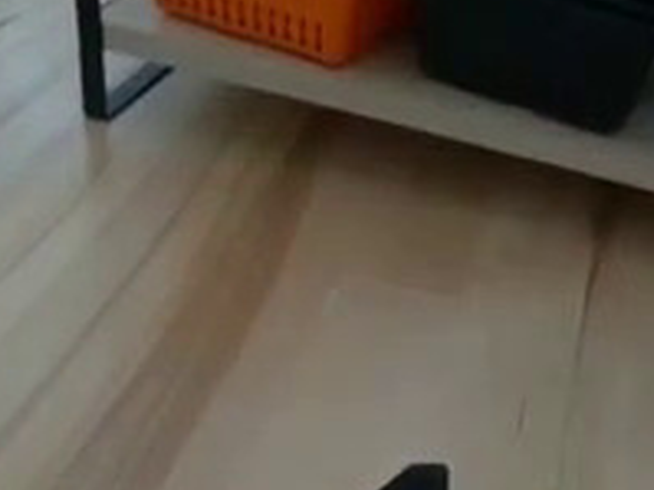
> Camera distance of the point at <70, 152>, in meters? Leave out the unit.
0.464
> Nearer to camera: the point at <468, 307>, or the point at <192, 475>?
point at <192, 475>
> How far is it from the point at <468, 307> over to the point at <557, 149>, in meters? Leave out the unit.
0.078
> What is the distance between the point at <619, 284> and the point at <557, 215>, measured point to point, in meters? Leave out the unit.
0.052
> For this image, determine the depth of the point at <557, 215>. Use meters. Leave out the unit.
0.458
